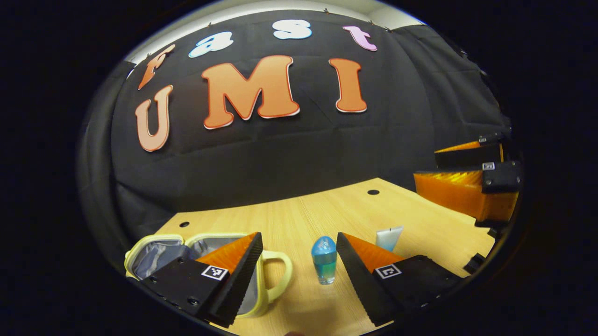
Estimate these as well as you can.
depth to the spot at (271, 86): 0.484 m
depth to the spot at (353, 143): 0.638 m
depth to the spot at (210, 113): 0.465 m
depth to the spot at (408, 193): 0.501 m
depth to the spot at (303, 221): 0.481 m
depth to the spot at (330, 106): 0.558 m
